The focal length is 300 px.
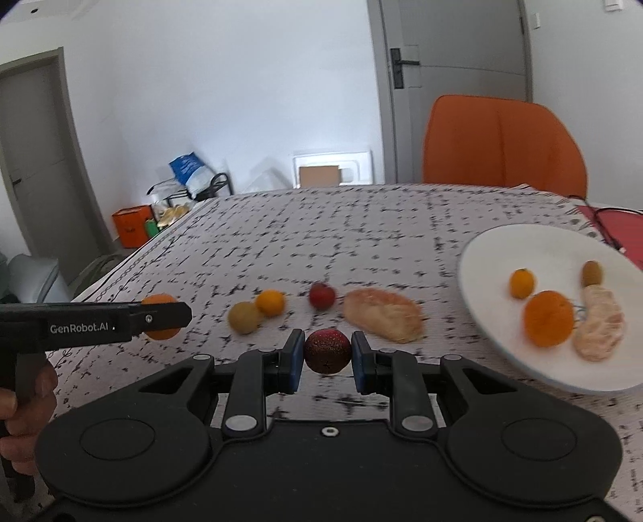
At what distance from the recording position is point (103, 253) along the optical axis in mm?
2242

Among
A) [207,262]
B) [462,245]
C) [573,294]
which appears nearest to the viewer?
[573,294]

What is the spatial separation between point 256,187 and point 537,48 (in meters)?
1.818

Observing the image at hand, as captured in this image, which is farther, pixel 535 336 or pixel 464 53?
pixel 464 53

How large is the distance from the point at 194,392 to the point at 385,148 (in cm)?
172.3

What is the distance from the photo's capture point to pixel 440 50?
1217 mm

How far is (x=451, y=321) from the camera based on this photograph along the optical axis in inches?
8.81

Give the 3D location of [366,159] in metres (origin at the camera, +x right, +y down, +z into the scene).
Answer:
(0.208, -0.606, 1.648)

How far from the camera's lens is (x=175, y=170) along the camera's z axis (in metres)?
1.695

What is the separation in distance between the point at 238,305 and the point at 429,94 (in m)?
1.607

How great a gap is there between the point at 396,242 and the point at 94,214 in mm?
2827

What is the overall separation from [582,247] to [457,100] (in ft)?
1.868

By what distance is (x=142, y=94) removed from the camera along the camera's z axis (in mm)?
1641

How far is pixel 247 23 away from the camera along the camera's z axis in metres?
1.306

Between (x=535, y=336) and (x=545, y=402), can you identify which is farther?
(x=535, y=336)

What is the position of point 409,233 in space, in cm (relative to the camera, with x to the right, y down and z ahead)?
(9.2, -3.7, 34.2)

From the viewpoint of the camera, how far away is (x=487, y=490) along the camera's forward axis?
34 millimetres

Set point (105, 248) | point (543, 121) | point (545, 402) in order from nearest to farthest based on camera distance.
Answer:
point (545, 402) < point (543, 121) < point (105, 248)

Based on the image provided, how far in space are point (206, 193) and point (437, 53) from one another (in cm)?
164.4

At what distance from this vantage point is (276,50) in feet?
4.581

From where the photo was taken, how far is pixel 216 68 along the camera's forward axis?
150.0 centimetres

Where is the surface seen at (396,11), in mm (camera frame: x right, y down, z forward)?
(348, -1345, 1140)

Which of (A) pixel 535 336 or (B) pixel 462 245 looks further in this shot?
(B) pixel 462 245
